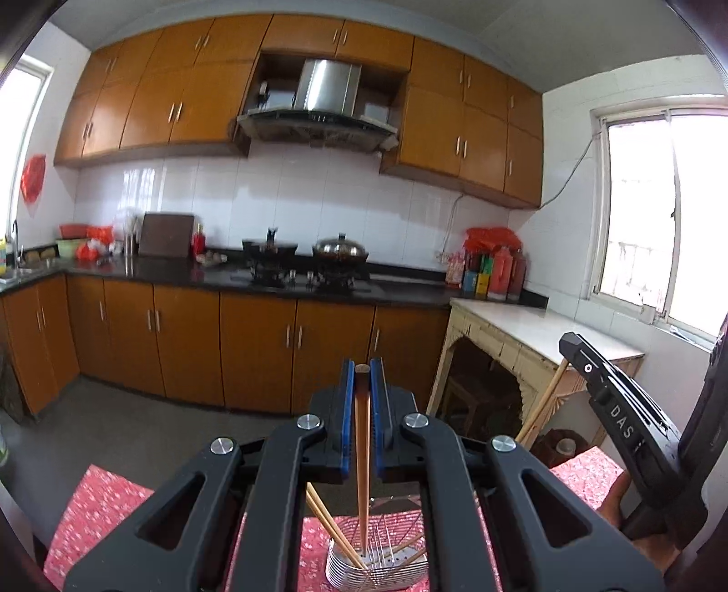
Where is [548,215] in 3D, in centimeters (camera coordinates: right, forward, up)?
(127.6, 158.0, 55.9)

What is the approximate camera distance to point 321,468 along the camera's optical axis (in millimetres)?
64

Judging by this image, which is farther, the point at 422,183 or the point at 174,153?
the point at 422,183

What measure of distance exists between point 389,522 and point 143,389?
1.591m

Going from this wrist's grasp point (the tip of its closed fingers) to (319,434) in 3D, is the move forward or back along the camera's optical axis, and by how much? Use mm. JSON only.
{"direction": "back", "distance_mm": 57}

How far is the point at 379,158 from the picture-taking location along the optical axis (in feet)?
5.622

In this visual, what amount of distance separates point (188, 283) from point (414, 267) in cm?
142.7

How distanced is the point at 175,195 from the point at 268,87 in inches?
37.17

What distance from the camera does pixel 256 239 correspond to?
1.675 meters

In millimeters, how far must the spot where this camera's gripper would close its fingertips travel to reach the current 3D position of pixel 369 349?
1286

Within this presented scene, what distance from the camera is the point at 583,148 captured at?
1.180 metres

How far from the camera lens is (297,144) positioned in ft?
5.189

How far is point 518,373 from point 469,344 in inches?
25.77

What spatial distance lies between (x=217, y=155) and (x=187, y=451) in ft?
5.494

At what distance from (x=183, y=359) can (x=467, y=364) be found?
4.992 ft

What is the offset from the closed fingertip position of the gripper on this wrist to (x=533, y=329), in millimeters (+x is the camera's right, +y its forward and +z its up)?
(696, 859, -103)

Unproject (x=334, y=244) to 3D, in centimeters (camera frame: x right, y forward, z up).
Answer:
(-14.9, 144.1, 26.7)

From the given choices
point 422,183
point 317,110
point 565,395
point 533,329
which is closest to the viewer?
point 565,395

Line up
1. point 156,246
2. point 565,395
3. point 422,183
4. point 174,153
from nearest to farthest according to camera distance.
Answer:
point 565,395 → point 174,153 → point 156,246 → point 422,183

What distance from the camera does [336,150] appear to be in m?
1.646

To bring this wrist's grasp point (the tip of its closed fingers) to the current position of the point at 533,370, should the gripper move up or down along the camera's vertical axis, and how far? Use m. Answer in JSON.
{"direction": "down", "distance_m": 0.202}

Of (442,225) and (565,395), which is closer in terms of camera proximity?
(565,395)

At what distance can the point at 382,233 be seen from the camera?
1.838 m

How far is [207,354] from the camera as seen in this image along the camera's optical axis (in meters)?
1.231

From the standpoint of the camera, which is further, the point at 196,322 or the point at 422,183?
the point at 422,183

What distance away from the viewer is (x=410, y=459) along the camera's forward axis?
67 millimetres

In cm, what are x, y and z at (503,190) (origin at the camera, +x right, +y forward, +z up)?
(89.4, 155.0, 67.8)
